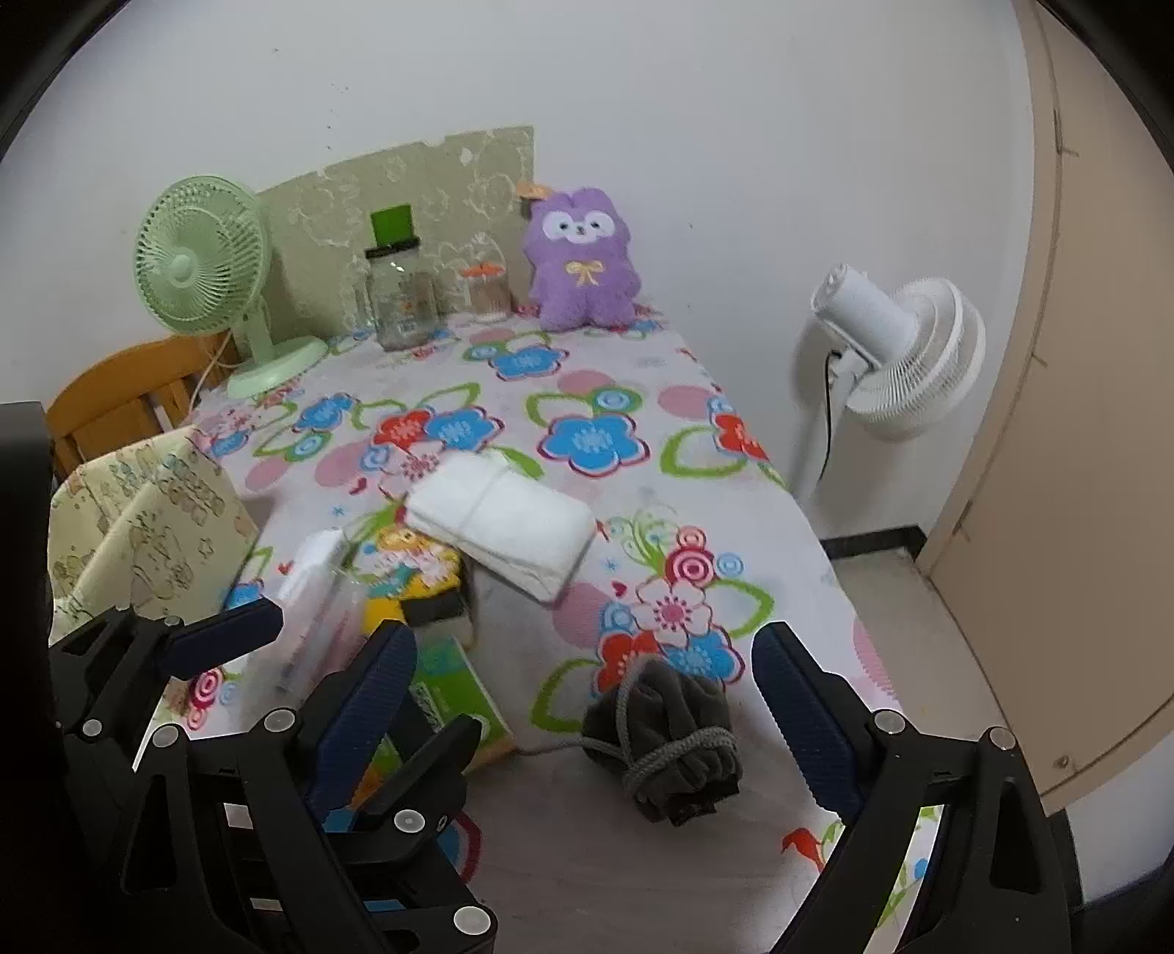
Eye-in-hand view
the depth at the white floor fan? around 0.500 m
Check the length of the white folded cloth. around 0.088 m
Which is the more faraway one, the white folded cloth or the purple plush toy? the purple plush toy
